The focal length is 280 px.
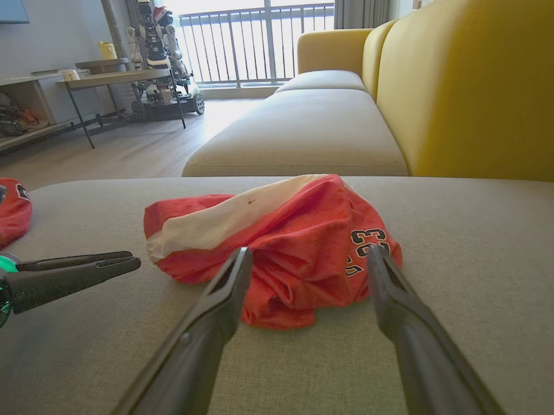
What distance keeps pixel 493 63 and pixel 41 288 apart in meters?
0.695

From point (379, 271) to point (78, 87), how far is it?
2.722 meters

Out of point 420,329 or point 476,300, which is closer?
point 420,329

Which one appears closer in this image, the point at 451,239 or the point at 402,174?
the point at 451,239

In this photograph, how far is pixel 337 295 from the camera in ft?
0.660

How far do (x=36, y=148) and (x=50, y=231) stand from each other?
8.999 feet

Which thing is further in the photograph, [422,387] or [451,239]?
[451,239]

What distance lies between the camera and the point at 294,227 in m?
0.220

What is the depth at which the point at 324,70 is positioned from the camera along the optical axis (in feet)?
9.069

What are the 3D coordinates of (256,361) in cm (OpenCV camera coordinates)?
(-1.5, 11.2, 20.1)

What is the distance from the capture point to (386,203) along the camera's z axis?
370 mm

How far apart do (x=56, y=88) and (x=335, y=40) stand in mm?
2330

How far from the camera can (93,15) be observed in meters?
3.188

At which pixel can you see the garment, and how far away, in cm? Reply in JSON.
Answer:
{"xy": [280, 242], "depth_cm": 20.0}

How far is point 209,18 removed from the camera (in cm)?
386.9

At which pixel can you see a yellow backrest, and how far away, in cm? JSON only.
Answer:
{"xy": [500, 81], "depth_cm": 49.1}

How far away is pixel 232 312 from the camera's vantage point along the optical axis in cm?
8.6

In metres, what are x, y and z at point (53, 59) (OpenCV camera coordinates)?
(-2.011, -1.340, 2.776)

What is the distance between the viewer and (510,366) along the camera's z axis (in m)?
0.170
